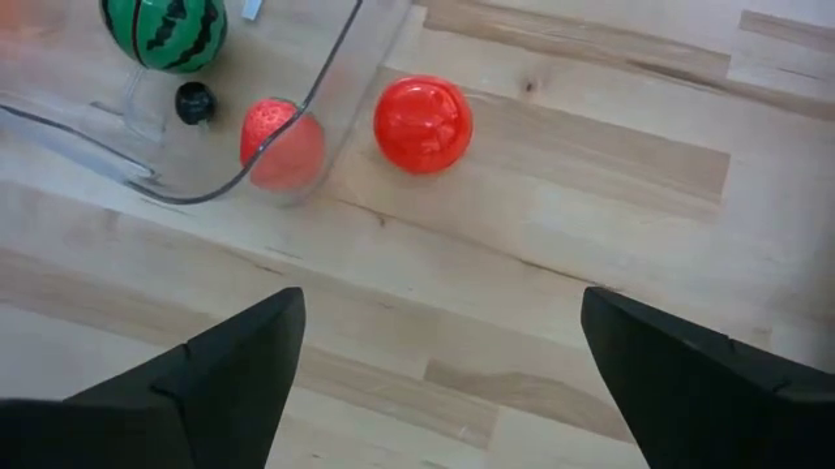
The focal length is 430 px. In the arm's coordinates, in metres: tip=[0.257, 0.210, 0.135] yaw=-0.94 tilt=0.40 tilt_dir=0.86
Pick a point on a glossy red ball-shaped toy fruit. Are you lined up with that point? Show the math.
Glossy red ball-shaped toy fruit: pixel (422, 115)
Going straight down, the gripper lands at: (456, 271)
Error right in the picture ≈ -0.017 m
Error up in the picture ≈ 0.083 m
Picture right, in the arm's axes = (cos(yaw), sin(yaw)) = (cos(-0.94), sin(-0.94)) = (0.590, -0.808)
Picture up, in the arm's axes = (-sin(yaw), cos(yaw)) = (0.808, 0.590)
Move = error right * picture right + error up * picture up = -0.017 * (0.590, -0.808) + 0.083 * (0.808, 0.590) = (0.057, 0.063) m
New position = tip + move = (0.257, 0.210) + (0.057, 0.063) = (0.314, 0.273) m
Length of the move = sqrt(0.057^2 + 0.063^2) = 0.085 m
Lined up (within 0.02 m)? 0.085 >= 0.02, so no
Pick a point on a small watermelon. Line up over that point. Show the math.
Small watermelon: pixel (166, 31)
Going straight down, the gripper lands at: (456, 271)
Error right in the picture ≈ -0.149 m
Error up in the picture ≈ 0.126 m
Picture right, in the arm's axes = (cos(yaw), sin(yaw)) = (cos(-0.94), sin(-0.94)) = (0.590, -0.808)
Picture up, in the arm's axes = (-sin(yaw), cos(yaw)) = (0.808, 0.590)
Move = error right * picture right + error up * picture up = -0.149 * (0.590, -0.808) + 0.126 * (0.808, 0.590) = (0.014, 0.195) m
New position = tip + move = (0.257, 0.210) + (0.014, 0.195) = (0.271, 0.405) m
Length of the move = sqrt(0.014^2 + 0.195^2) = 0.196 m
Already lined up (within 0.02 m)? 0.196 >= 0.02, so no
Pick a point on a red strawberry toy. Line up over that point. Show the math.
Red strawberry toy: pixel (288, 167)
Going straight down, the gripper lands at: (456, 271)
Error right in the picture ≈ -0.089 m
Error up in the picture ≈ 0.058 m
Picture right, in the arm's axes = (cos(yaw), sin(yaw)) = (cos(-0.94), sin(-0.94)) = (0.590, -0.808)
Picture up, in the arm's axes = (-sin(yaw), cos(yaw)) = (0.808, 0.590)
Move = error right * picture right + error up * picture up = -0.089 * (0.590, -0.808) + 0.058 * (0.808, 0.590) = (-0.006, 0.106) m
New position = tip + move = (0.257, 0.210) + (-0.006, 0.106) = (0.251, 0.316) m
Length of the move = sqrt((-0.006)^2 + 0.106^2) = 0.106 m
Already lined up (within 0.02 m)? 0.106 >= 0.02, so no
